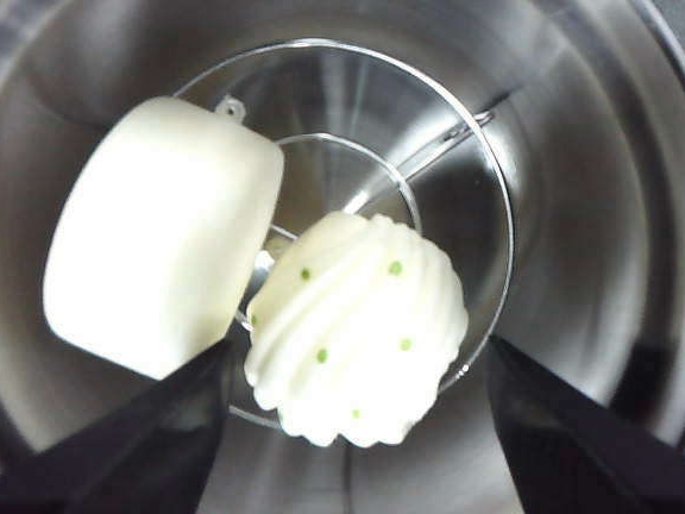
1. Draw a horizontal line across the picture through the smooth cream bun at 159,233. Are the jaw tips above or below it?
The jaw tips appear below the smooth cream bun at 159,233 in the picture.
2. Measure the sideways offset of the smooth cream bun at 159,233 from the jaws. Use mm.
Probably 40 millimetres to the left.
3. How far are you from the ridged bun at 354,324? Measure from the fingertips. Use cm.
Something like 1.1 centimetres.
